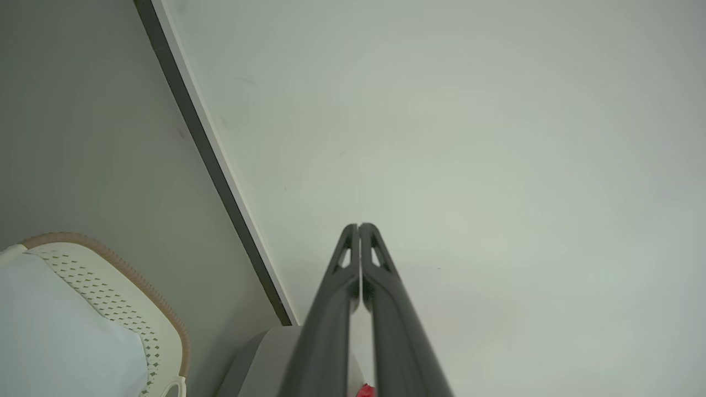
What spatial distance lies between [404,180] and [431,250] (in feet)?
0.771

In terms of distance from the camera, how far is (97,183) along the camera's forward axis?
0.444 meters

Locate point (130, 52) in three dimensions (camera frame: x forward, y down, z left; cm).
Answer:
(52.7, -32.6, 45.9)

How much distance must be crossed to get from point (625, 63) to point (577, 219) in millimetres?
374

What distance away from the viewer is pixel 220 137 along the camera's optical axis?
0.675m

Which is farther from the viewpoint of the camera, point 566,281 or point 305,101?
point 566,281

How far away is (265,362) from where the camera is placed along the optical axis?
2.136 ft

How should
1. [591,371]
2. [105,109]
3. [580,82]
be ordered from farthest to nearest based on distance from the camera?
1. [591,371]
2. [580,82]
3. [105,109]

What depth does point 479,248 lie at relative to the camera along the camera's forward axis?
76.8 cm

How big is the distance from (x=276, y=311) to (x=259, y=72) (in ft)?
2.550

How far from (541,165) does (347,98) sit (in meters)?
0.489

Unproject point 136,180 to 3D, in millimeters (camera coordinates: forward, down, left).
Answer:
(516, -59, 429)

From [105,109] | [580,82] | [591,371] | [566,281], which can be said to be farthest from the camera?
[591,371]

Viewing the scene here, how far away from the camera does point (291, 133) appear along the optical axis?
65.6cm

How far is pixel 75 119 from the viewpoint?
0.419 meters

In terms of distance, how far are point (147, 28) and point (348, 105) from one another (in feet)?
1.538

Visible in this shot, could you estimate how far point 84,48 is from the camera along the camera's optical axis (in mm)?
437

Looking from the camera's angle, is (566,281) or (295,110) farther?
(566,281)

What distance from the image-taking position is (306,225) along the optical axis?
30.86 inches

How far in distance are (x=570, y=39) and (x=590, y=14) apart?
0.054 meters

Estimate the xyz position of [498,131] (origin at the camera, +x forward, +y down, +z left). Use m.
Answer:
(0.612, -0.181, -0.331)

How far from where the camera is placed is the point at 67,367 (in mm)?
325

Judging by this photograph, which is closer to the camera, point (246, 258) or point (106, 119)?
point (106, 119)
